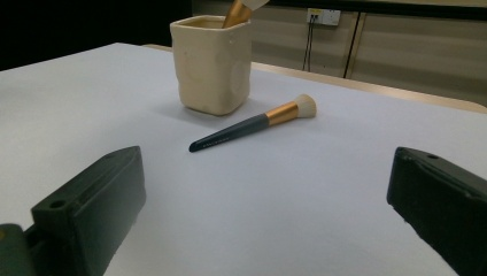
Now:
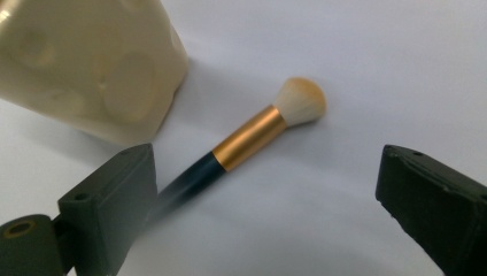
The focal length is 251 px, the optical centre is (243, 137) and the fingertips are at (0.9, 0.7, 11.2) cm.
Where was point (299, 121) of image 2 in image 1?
[303, 115]
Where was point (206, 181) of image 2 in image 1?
[256, 124]
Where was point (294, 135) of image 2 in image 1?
[302, 122]
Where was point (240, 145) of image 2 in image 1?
[279, 112]
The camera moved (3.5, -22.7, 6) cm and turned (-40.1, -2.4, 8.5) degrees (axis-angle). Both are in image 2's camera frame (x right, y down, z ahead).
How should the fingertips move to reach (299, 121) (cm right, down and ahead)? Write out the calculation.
Same point in image 1: (303, 115)
Lens distortion: small
With the camera's turn undone = (303, 115) rotated by (40.1, 2.4, -8.5) degrees = (320, -133)
Disparity in y = -133 − 121 = -254 px
Pixels from centre = -133 − 137 = -270 px
Depth = (focal length × move down − pixels from centre × move ahead) ÷ disparity = (251 × (-22.7) − (-270) × 6) ÷ (-254) = (-5697.7 − (-1620)) ÷ (-254) = -4077.7 ÷ (-254) = 16.1 cm
Right of the camera = (x − centre x) × depth ÷ focal length = (299 − 243) × 16.1 ÷ 251 = 3.6 cm
Down from the camera = (y − centre y) × depth ÷ focal length = (121 − 137) × 16.1 ÷ 251 = -1.0 cm
Offset = (right, down, depth) − fingertips = (3.6, -1.0, 16.1) − (0.9, 0.7, 11.2) = (2.7, -1.7, 4.9) cm
Between the fingers? no
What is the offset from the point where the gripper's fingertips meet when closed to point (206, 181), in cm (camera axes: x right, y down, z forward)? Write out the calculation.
Same point in image 1: (256, 124)
Lens distortion: small
With the camera's turn undone = (256, 124) rotated by (40.1, 2.4, -8.5) degrees = (254, -101)
Disparity in y = -101 − 181 = -282 px
Pixels from centre = -101 − 137 = -238 px
Depth = (focal length × move down − pixels from centre × move ahead) ÷ disparity = (251 × (-22.7) − (-238) × 6) ÷ (-282) = (-5697.7 − (-1428)) ÷ (-282) = -4269.7 ÷ (-282) = 15.1 cm
Right of the camera = (x − centre x) × depth ÷ focal length = (206 − 243) × 15.1 ÷ 251 = -2.2 cm
Down from the camera = (y − centre y) × depth ÷ focal length = (181 − 137) × 15.1 ÷ 251 = 2.6 cm
Offset = (right, down, depth) − fingertips = (-2.2, 2.6, 15.1) − (0.9, 0.7, 11.2) = (-3.1, 1.9, 3.9) cm
Between the fingers? no
